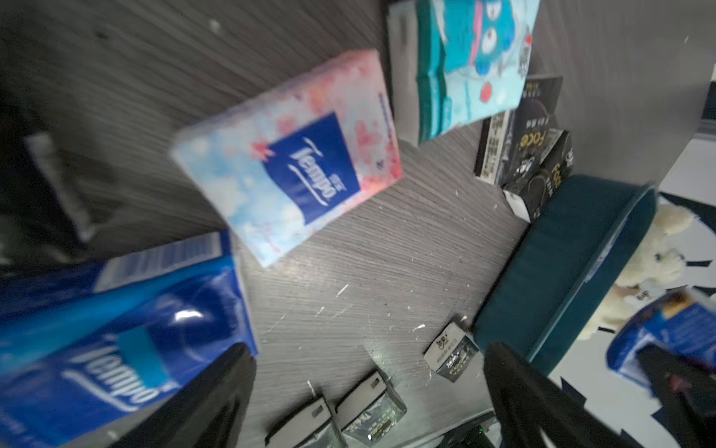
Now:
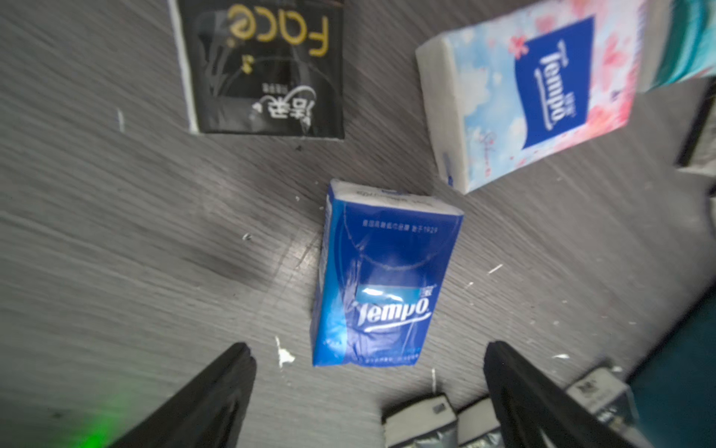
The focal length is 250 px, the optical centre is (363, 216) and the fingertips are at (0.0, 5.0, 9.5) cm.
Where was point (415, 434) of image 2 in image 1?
[296, 442]
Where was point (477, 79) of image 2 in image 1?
[226, 186]
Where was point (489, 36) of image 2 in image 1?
[227, 144]
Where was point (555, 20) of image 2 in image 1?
[296, 120]
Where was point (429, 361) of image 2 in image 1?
[302, 377]
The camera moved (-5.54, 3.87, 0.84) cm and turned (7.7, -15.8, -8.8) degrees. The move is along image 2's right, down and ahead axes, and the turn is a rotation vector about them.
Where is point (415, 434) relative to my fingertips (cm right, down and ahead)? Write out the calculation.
Match in image 1: (296, 442)
Lens distortion: small
With the camera's turn undone = (296, 442) rotated by (-7.7, 15.8, 8.8) degrees = (323, 486)
Shift in x = 323 - 415 = -92 px
Pixels from centre = 323 - 363 = -40 px
Depth = (focal length * move right - pixels from centre * move ahead) / shift = (250 * (-5.54) - (-40) * 0.84) / (-92) = (-1385 - (-33.6)) / (-92) = -1351.4 / (-92) = 14.7 cm
Right of the camera ≈ 3.0 cm
Down from the camera ≈ 12.0 cm
Offset = (right, down, depth) - fingertips = (3.0, 12.0, 14.7) - (0.0, 5.0, 9.5) = (3.0, 7.0, 5.2) cm
Between the fingers? no
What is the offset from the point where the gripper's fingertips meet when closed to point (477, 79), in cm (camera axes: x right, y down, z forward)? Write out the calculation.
Match in image 1: (226, 186)
Lens distortion: small
With the camera's turn undone = (226, 186) rotated by (-7.7, 15.8, 8.8) degrees = (309, 208)
Shift in x = 309 - 477 = -168 px
Pixels from centre = 309 - 363 = -54 px
Depth = (focal length * move right - pixels from centre * move ahead) / shift = (250 * (-5.54) - (-54) * 0.84) / (-168) = (-1385 - (-45.36)) / (-168) = -1339.64 / (-168) = 8.0 cm
Right of the camera ≈ 3.6 cm
Down from the camera ≈ -4.0 cm
Offset = (right, down, depth) - fingertips = (3.6, -4.0, 8.0) - (0.0, 5.0, 9.5) = (3.6, -9.0, -1.5) cm
Between the fingers? no
